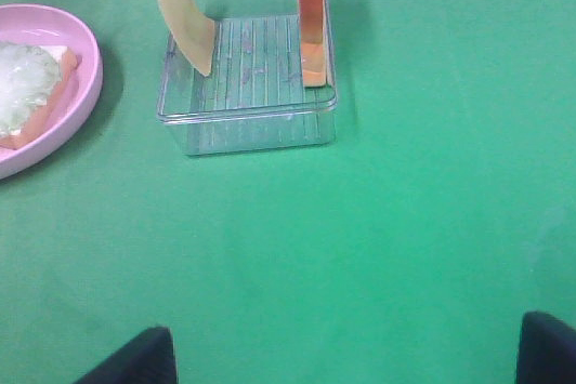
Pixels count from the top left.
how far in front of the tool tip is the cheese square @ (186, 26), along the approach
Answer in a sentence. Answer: The gripper's remaining advance to be level with the cheese square @ (186, 26) is 40.1 cm.
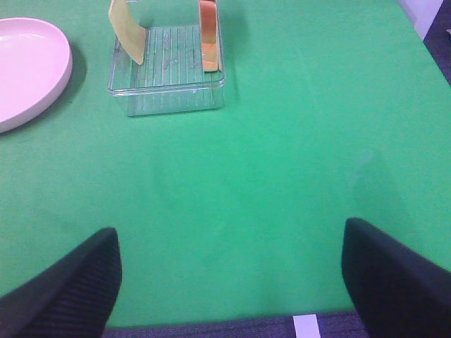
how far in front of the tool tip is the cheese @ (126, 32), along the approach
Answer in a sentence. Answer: The gripper's remaining advance to be level with the cheese @ (126, 32) is 39.7 cm.
